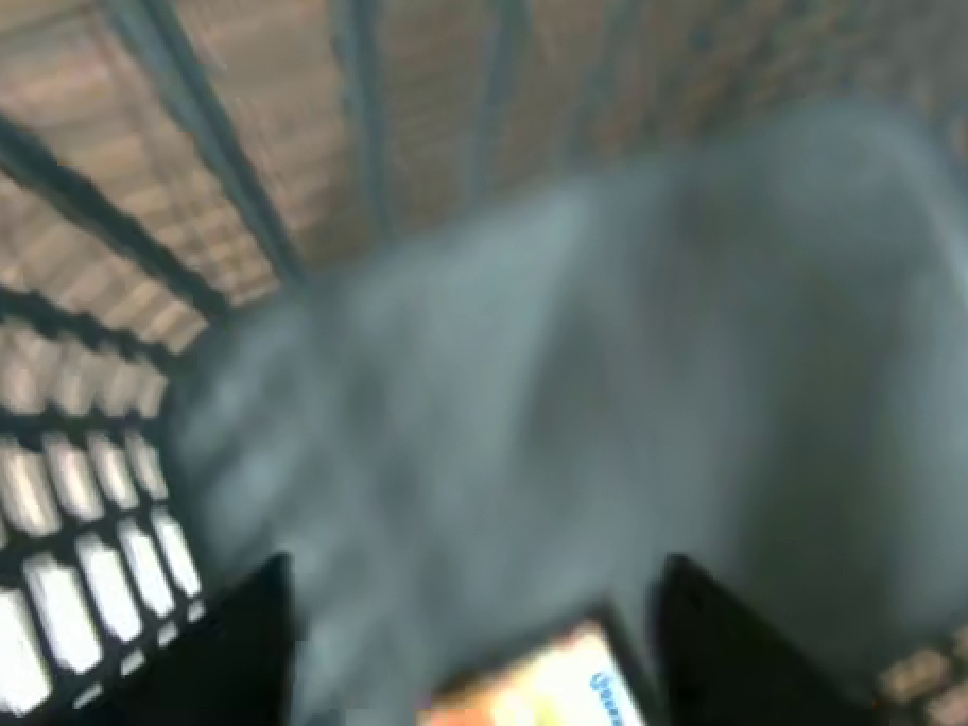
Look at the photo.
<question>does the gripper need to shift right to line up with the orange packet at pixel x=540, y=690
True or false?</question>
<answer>True.</answer>
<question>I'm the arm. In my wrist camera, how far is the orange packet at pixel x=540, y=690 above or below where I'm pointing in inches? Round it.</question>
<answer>6 inches down.</answer>
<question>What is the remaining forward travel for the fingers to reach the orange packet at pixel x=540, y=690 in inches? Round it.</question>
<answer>Approx. 4 inches.</answer>
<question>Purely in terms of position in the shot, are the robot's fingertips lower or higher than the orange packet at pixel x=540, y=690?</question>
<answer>Higher.</answer>
